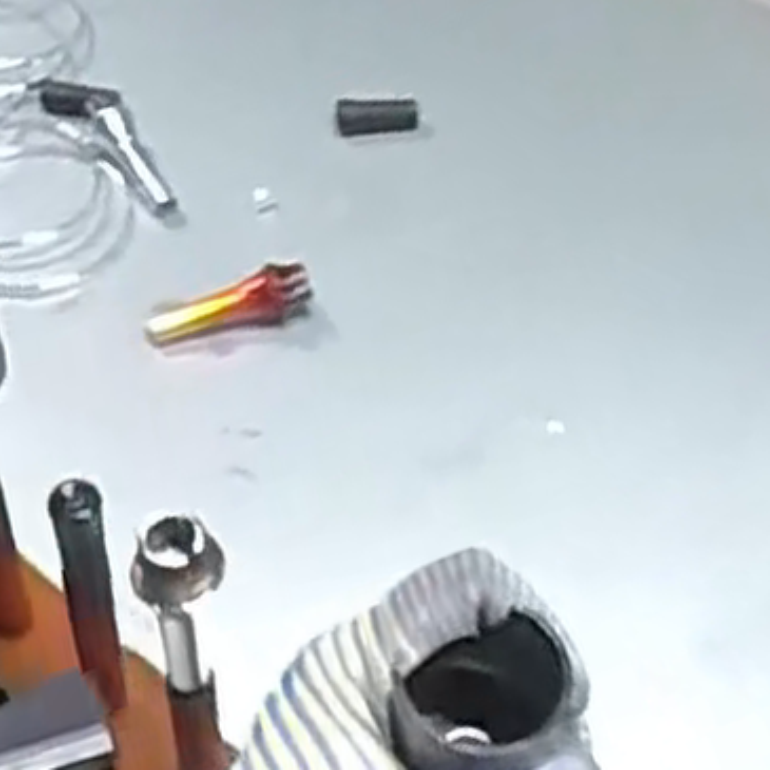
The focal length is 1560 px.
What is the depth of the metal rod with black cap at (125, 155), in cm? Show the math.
Endpoints: (35, 83), (179, 218)
Actual span ~ 11.1 cm
Span in pixels = sqrt((179 - 35)**2 + (218 - 83)**2) = 197 px
Depth = focal length * actual span / span in pixels = 1560 * 11.1 / 197 = 87.9 cm
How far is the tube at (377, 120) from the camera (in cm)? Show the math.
Endpoints: (334, 117), (419, 117)
Actual span ~ 4.9 cm
Span in pixels = 419 - 334 = 85 px
Depth = focal length * actual span / span in pixels = 1560 * 4.9 / 85 = 89.9 cm
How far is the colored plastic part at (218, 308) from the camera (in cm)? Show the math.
Endpoints: (150, 344), (309, 278)
Actual span ~ 8.8 cm
Span in pixels = sqrt((309 - 150)**2 + (344 - 278)**2) = 172 px
Depth = focal length * actual span / span in pixels = 1560 * 8.8 / 172 = 79.8 cm
